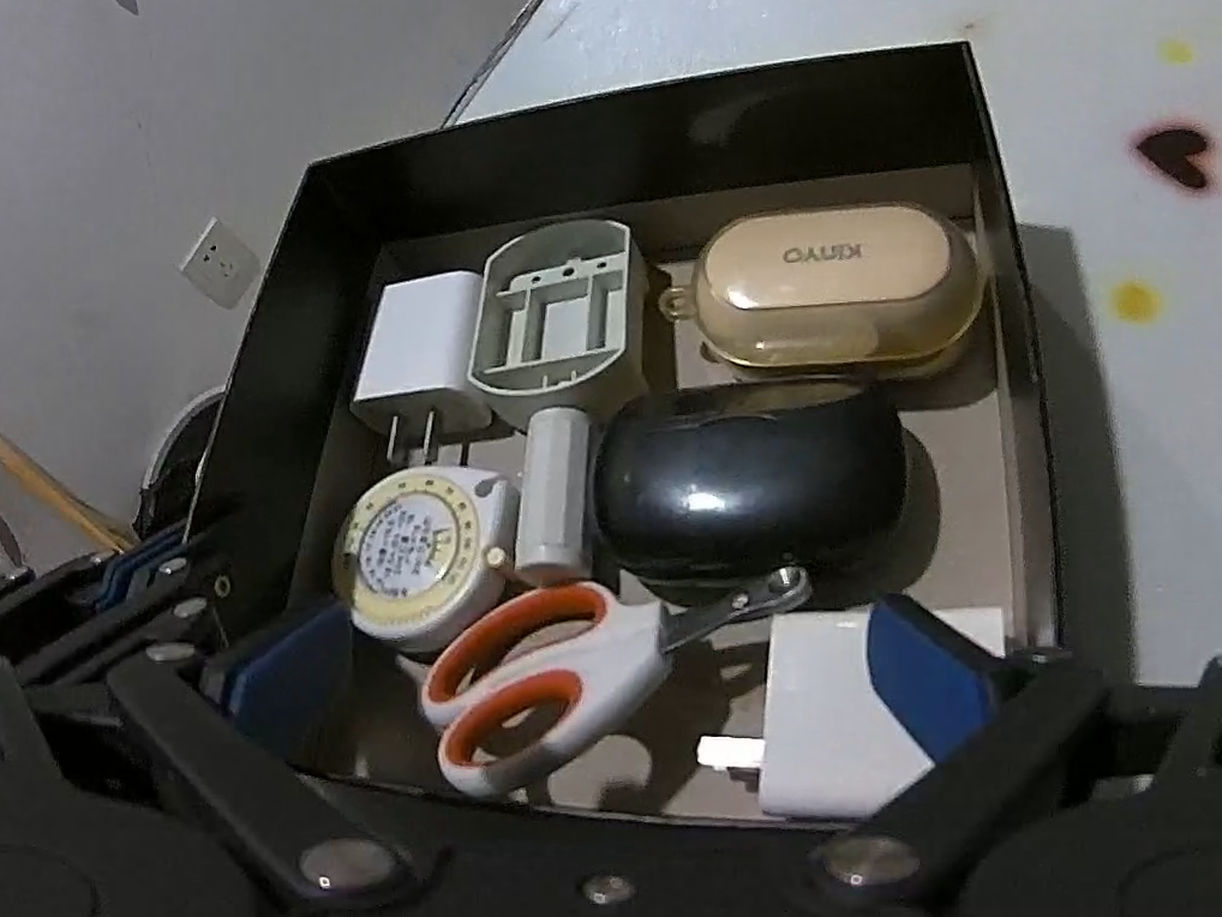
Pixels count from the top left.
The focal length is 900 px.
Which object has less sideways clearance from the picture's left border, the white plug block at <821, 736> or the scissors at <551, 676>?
The scissors.

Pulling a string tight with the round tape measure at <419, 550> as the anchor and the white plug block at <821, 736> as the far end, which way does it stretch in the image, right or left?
Right.

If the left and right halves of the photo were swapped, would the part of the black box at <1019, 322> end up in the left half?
Yes.

